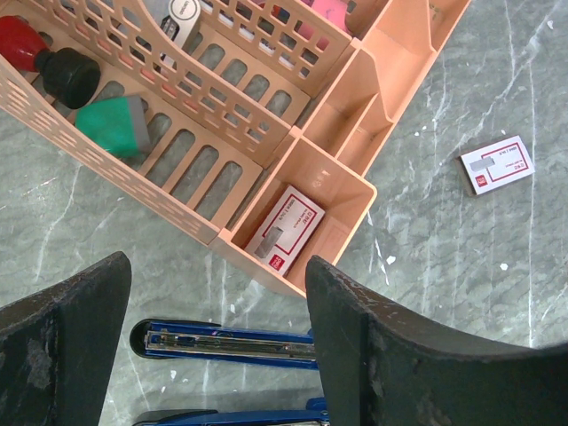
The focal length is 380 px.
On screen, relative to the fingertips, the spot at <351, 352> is lower.
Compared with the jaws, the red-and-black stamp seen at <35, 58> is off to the left.
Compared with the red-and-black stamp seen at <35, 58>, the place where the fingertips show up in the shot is lower.
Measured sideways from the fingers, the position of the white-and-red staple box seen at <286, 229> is 4.8 centimetres right.
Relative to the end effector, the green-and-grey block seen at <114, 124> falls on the left.
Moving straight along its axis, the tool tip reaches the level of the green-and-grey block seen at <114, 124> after 15.4 centimetres.
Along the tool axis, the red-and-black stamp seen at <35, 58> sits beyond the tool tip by 18.7 centimetres.
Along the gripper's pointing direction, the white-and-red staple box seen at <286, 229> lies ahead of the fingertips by 10.5 centimetres.
